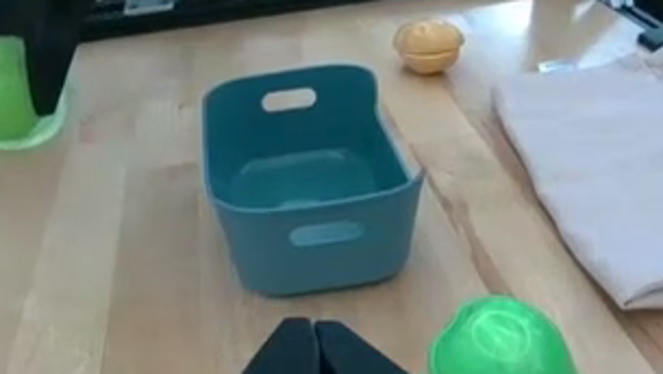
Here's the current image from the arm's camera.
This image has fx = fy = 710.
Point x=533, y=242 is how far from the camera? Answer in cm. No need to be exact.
38 cm.

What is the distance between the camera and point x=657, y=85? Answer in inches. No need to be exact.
19 in.

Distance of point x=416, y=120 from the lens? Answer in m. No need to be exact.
0.51 m.

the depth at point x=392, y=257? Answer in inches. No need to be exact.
14 in.

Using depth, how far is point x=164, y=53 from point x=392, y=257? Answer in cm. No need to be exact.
41 cm.

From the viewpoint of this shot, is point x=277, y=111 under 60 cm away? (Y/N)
Y.

